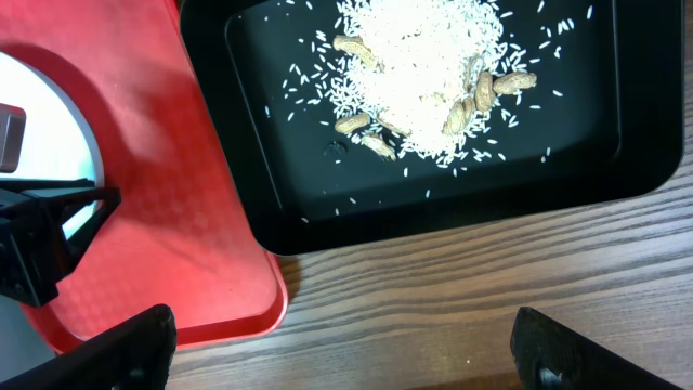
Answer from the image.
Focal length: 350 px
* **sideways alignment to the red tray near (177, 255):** 154 millimetres left
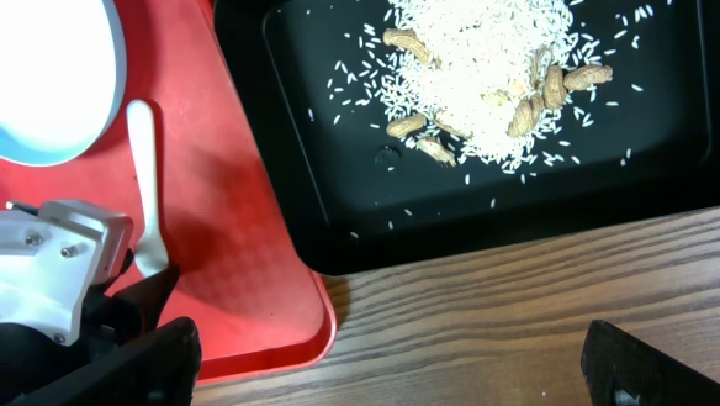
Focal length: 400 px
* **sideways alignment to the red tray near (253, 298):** 113 millimetres left
